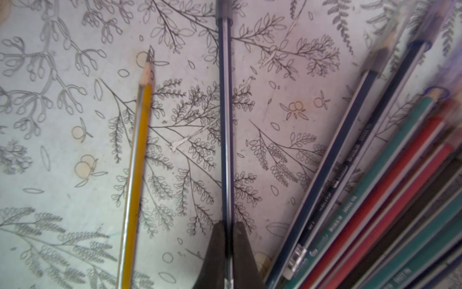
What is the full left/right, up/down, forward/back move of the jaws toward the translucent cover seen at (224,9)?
left 0.003 m, up 0.110 m, forward 0.053 m
